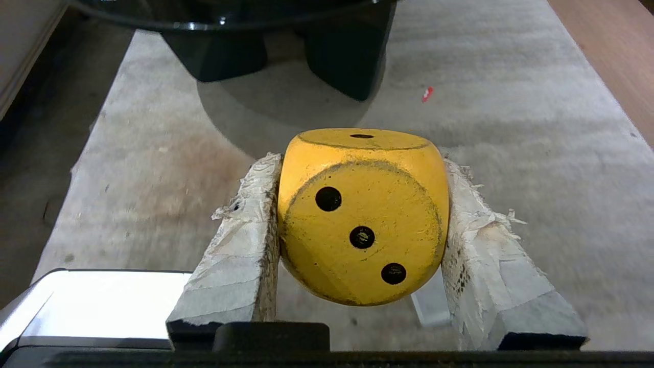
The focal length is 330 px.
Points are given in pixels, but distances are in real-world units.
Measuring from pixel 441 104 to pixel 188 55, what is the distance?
2.428 feet

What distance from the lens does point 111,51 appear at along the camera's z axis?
1172mm

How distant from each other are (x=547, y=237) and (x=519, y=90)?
0.459 m

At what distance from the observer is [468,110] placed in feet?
2.975

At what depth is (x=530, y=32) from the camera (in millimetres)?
1070

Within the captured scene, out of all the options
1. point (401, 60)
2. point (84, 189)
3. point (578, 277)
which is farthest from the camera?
point (401, 60)

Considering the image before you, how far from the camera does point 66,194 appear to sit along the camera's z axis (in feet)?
2.839

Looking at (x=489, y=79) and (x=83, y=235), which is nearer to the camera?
(x=83, y=235)

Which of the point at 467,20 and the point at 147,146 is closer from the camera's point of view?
the point at 147,146

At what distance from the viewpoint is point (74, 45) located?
1200mm

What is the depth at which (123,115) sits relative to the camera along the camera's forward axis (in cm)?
99.7

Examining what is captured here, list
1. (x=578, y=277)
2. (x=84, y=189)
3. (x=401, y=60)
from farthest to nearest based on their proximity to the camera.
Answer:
(x=401, y=60)
(x=84, y=189)
(x=578, y=277)

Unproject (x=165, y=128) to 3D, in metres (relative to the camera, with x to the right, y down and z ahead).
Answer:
(-0.471, -0.169, 0.953)

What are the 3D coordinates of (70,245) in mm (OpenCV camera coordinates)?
(-608, 141, 772)

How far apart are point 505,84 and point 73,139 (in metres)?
1.281

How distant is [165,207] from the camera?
80.6cm

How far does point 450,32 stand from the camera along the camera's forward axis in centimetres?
108.8

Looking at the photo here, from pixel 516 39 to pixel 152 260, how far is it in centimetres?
123.8

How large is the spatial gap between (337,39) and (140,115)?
63.3 centimetres

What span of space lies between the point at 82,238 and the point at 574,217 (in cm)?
114.4

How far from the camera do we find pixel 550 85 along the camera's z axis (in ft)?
3.126

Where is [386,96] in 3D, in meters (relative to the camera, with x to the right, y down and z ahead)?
(0.169, -0.259, 0.949)
